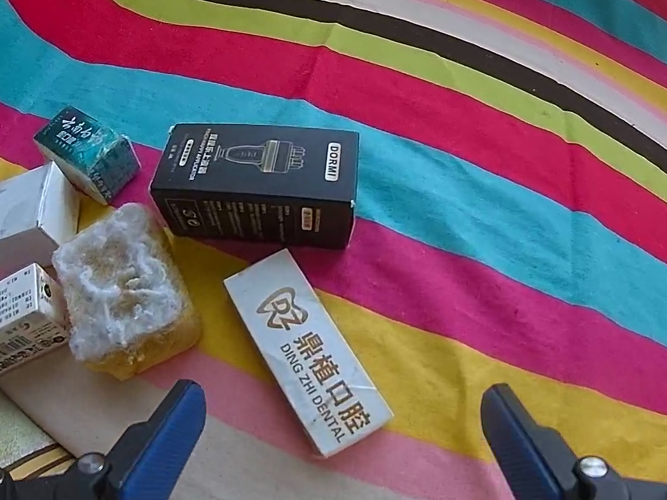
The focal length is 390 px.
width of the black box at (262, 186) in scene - 5 cm
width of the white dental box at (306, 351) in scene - 3 cm
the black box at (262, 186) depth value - 14 cm
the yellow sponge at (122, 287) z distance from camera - 13 cm
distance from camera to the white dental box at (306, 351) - 14 cm
